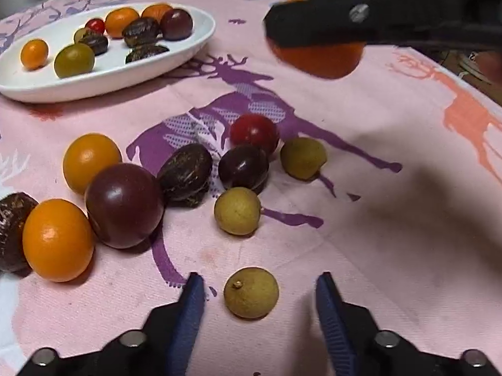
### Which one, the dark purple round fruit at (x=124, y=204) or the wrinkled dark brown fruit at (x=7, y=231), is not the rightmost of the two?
The wrinkled dark brown fruit

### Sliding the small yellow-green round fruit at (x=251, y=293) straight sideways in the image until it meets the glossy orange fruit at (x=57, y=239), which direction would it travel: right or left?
Left

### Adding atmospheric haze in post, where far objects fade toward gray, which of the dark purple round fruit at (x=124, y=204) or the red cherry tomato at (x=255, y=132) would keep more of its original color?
The dark purple round fruit

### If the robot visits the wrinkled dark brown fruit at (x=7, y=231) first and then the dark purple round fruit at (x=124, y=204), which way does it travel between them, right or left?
Right

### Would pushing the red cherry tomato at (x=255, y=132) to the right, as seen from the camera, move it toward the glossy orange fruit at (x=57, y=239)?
No

